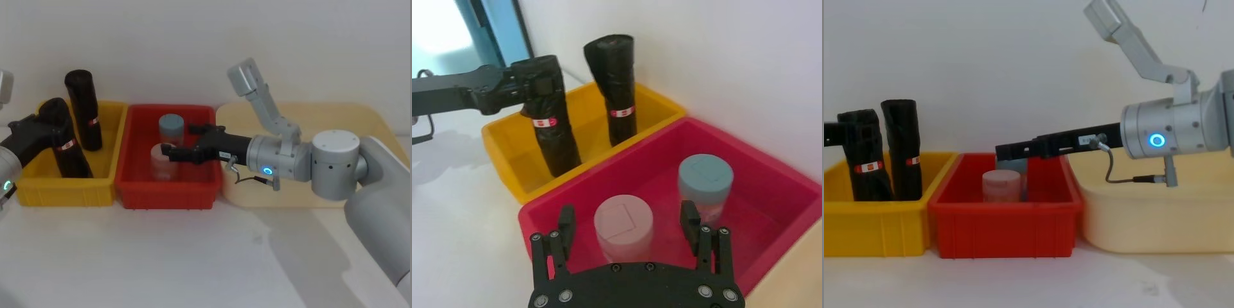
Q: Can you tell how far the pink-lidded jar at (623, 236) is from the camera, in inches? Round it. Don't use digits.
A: eight inches
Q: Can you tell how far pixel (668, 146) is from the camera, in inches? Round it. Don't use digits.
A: thirteen inches
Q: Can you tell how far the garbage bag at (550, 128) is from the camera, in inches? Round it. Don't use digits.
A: twelve inches
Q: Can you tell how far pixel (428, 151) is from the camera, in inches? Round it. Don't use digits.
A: seventeen inches
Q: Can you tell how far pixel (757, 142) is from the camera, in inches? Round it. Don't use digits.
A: eleven inches
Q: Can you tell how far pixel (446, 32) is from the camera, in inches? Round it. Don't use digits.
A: forty-four inches
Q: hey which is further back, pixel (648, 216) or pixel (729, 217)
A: pixel (729, 217)
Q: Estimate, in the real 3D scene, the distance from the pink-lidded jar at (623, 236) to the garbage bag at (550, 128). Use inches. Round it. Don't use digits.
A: seven inches
